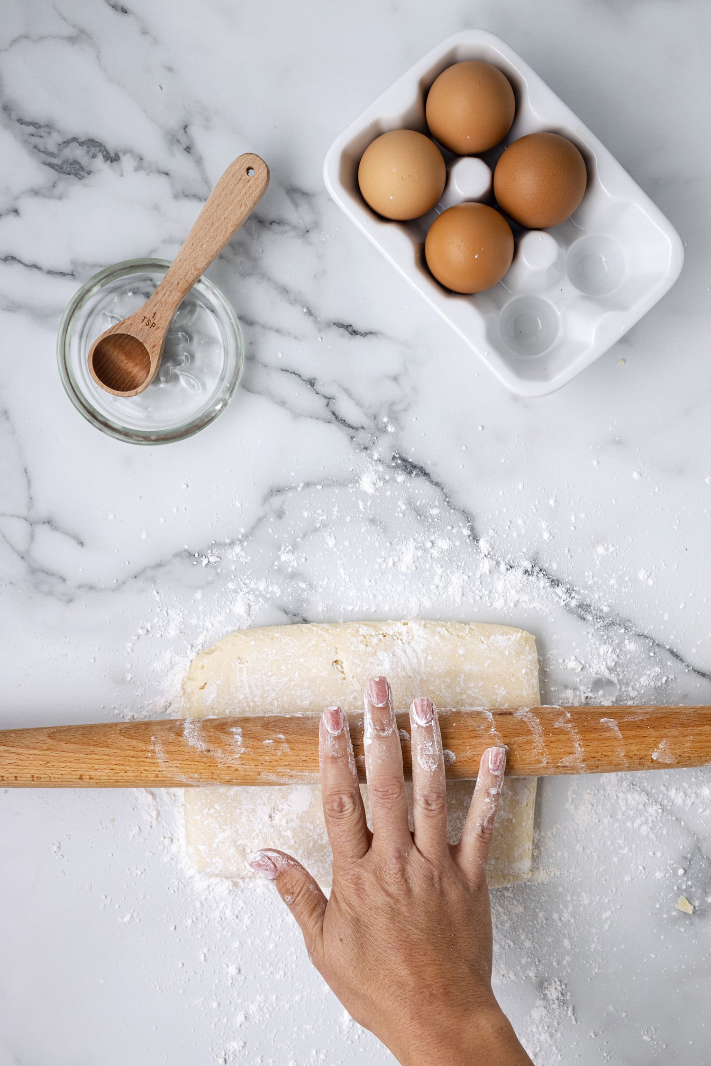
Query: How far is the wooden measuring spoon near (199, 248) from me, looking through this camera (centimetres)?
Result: 46.1 cm
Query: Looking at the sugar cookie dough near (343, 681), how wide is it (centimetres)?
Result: 18.3 cm
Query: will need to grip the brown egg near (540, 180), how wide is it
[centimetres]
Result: 4.5 cm
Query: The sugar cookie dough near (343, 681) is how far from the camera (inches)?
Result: 18.4 in
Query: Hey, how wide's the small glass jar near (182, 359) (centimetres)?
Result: 9.3 cm
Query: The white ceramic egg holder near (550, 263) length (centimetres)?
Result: 16.2 cm
